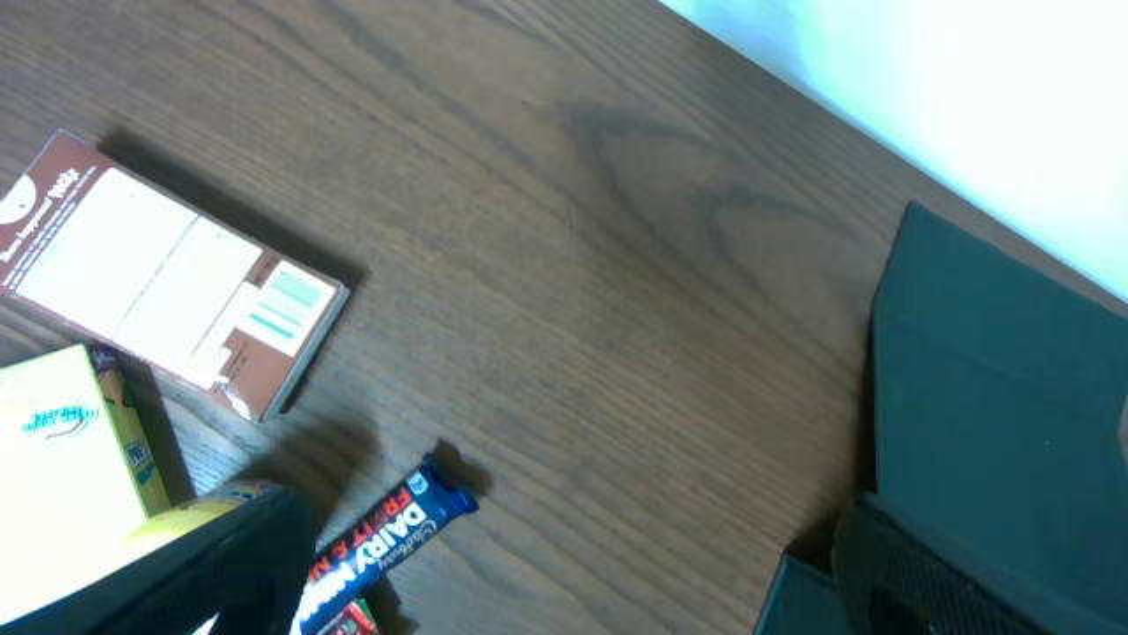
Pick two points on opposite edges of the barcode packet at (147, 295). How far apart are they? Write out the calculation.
Actual span ≈ 7.2 cm
Opposite edges: (119, 348), (194, 210)
Apparent span = sqrt((194 - 119)^2 + (348 - 210)^2) = 157 px
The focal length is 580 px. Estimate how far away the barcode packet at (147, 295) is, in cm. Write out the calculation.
Depth = focal length * actual span / apparent span = 580 * 7.2 / 157 = 26.6 cm
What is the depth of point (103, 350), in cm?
27.6
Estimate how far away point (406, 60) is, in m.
0.326
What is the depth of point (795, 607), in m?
0.335
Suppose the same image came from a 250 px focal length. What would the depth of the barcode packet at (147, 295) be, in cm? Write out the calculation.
Depth = focal length * actual span / apparent span = 250 * 7.2 / 157 = 11.5 cm
